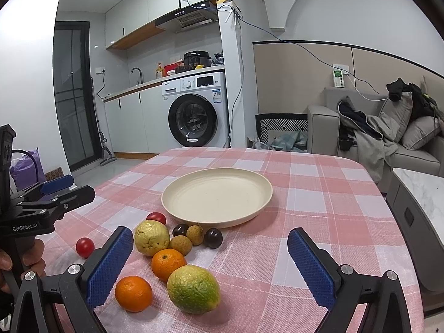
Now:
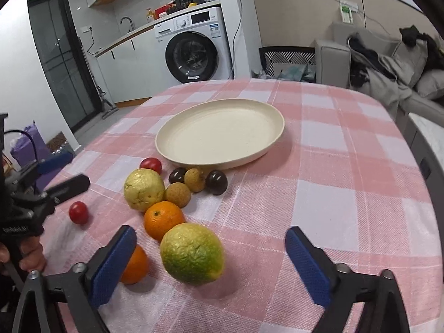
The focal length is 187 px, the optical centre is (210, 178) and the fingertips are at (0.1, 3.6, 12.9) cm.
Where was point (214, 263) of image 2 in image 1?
[213, 295]
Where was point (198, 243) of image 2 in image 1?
[201, 279]
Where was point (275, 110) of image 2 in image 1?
[266, 180]
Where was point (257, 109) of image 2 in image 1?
[250, 178]
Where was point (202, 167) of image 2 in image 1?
[202, 225]
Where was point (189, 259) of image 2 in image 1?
[194, 289]
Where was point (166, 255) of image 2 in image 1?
[175, 286]
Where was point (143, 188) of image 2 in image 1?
[154, 236]
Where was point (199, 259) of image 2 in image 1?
[202, 290]
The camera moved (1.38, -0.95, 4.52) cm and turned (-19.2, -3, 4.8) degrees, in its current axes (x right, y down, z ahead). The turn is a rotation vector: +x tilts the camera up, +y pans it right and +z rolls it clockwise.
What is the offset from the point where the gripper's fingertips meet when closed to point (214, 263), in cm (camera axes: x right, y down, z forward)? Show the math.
In image 1: (213, 295)
Lens distortion: too large to triangulate
Depth by eye: about 11.7 cm
Right of the camera: about 0.3 cm
Down from the camera: about 5.7 cm
From the fingertips = (right, down, depth) - fingertips = (0.3, 5.7, 11.7) - (0.1, 3.6, 12.9) = (0.2, 2.1, -1.2) cm
If I closed now, would that point be between the fingertips? maybe
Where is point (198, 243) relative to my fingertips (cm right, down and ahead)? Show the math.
In image 1: (201, 279)
Lens distortion: too large to triangulate
Depth by eye: about 12.0 cm
Right of the camera: about -0.8 cm
Down from the camera: about 4.4 cm
From the fingertips = (right, down, depth) - fingertips = (-0.8, 4.4, 12.0) - (0.1, 3.6, 12.9) = (-0.9, 0.8, -0.9) cm
If I closed now, would that point be between the fingertips? yes
